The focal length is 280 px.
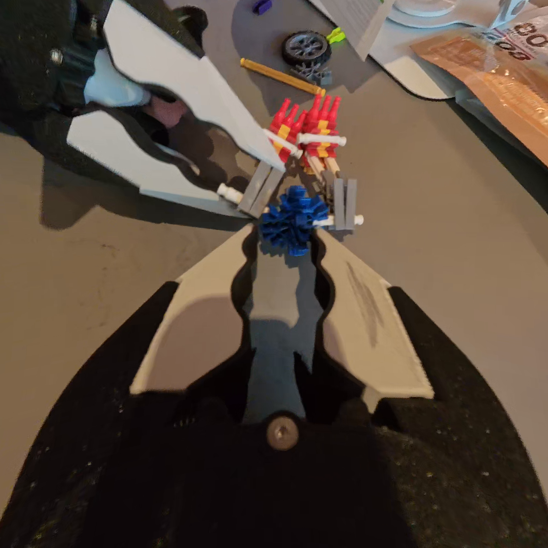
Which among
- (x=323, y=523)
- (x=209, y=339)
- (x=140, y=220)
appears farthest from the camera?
(x=140, y=220)

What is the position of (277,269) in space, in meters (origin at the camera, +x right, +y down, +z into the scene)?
(0.003, -0.004, 0.176)

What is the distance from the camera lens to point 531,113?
0.173m

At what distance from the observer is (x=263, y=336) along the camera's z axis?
16.3cm

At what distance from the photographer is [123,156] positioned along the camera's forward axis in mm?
143

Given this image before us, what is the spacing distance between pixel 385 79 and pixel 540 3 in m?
0.188

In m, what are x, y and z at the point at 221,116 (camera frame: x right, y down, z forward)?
(-0.025, -0.078, 0.131)

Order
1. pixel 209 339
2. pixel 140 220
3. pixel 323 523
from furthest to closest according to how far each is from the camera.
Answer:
pixel 140 220 → pixel 209 339 → pixel 323 523

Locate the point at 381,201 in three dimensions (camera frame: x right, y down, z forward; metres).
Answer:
(0.076, -0.052, 0.186)

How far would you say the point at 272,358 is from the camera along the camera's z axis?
159 mm

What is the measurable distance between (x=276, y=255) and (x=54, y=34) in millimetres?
148

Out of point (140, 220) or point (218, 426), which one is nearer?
point (218, 426)

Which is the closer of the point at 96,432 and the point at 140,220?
the point at 96,432

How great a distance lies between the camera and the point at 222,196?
0.149 meters

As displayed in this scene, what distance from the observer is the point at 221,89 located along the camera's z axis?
0.127 meters

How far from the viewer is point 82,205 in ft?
0.678

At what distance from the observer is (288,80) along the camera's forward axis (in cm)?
22.7

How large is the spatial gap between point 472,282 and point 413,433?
0.143m

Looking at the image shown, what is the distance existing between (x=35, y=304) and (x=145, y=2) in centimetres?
18.0

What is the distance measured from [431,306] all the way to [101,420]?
0.533 feet

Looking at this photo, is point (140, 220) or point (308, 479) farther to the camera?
point (140, 220)

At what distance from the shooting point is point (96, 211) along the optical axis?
0.204 m

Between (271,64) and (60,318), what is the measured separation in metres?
0.266
